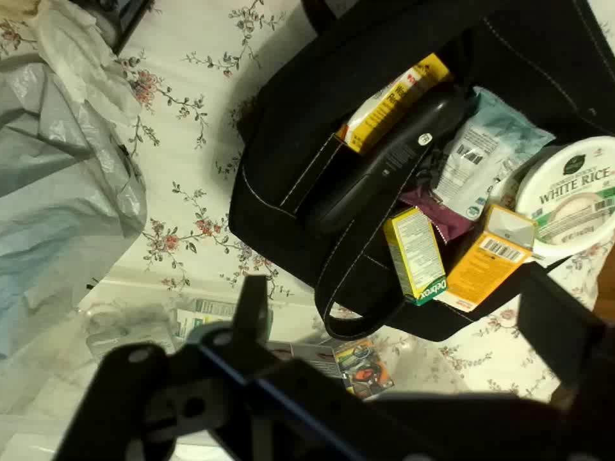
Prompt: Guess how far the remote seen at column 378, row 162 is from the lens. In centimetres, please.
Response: about 43.0 cm

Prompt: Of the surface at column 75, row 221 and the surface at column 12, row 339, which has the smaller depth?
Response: the surface at column 12, row 339

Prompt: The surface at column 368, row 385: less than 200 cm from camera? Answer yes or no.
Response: yes

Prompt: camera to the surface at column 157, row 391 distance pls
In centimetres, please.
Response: about 10.1 cm

